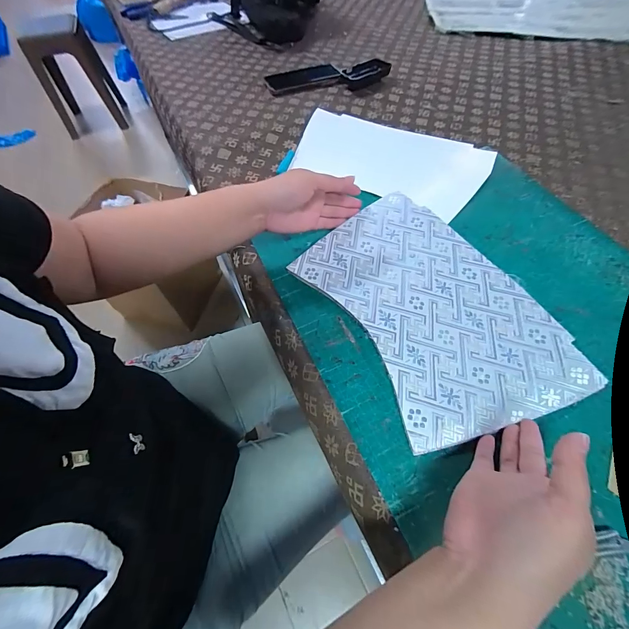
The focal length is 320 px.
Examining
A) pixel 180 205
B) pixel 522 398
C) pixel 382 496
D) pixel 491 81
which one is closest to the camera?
pixel 382 496

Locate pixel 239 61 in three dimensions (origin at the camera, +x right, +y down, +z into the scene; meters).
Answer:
(-0.178, -0.602, 0.759)

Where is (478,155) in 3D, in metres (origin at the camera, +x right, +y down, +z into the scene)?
(0.283, -0.274, 0.549)

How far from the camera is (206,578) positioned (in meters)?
0.359

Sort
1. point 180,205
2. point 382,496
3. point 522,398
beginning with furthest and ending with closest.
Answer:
point 180,205 → point 522,398 → point 382,496

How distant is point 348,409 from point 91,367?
222 mm

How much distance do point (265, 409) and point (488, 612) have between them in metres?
0.404

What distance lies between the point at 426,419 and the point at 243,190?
306 millimetres

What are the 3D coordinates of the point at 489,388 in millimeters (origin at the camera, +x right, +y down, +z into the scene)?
(176, 74, 320)

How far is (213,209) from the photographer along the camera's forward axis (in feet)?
1.167

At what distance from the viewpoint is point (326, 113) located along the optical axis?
618mm

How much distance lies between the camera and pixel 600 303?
14.97 inches

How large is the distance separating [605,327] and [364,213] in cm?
31.8

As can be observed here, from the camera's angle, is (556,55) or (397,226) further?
(556,55)

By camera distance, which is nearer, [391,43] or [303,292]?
[303,292]

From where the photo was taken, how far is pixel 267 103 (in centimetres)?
64.0

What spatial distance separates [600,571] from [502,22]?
4.021ft

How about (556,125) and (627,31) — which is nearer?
(556,125)

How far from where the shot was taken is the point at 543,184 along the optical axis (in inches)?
19.72

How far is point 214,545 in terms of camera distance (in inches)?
14.74

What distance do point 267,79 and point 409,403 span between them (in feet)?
2.376

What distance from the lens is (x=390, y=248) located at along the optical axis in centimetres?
41.8

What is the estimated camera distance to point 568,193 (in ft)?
1.600
